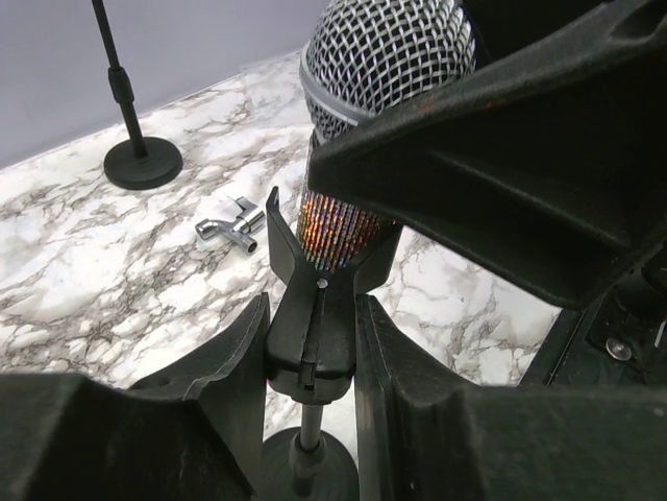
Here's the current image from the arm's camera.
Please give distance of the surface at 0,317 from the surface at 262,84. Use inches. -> 22.9 in
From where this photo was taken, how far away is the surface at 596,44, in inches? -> 2.7 in
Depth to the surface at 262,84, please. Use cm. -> 79.9 cm
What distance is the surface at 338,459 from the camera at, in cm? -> 38.6 cm
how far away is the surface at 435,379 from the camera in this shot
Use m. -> 0.075 m
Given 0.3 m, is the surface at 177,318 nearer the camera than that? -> nope
